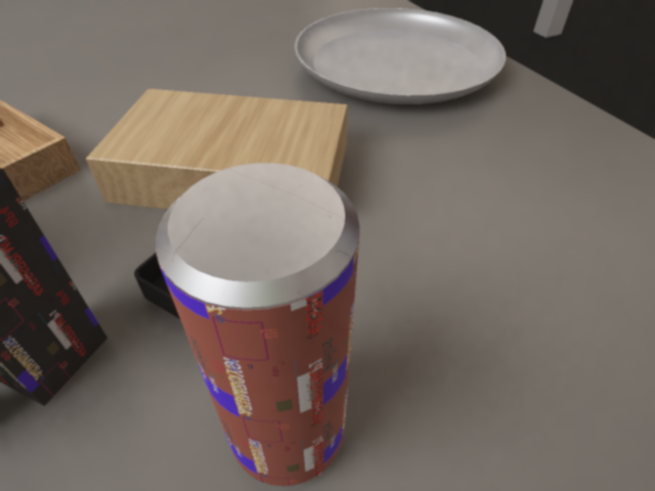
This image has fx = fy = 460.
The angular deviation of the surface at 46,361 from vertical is 0°.
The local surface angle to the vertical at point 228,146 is 90°.
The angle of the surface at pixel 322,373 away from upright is 0°.
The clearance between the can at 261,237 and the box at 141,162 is 11.1cm.
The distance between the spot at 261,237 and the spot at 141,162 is 21.6cm.
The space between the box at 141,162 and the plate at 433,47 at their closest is 5.4cm.
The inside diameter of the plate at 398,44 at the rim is 20.6cm.
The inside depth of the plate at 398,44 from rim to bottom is 1.7cm.
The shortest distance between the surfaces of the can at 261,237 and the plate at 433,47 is 26.0cm.
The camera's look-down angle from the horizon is 46°.
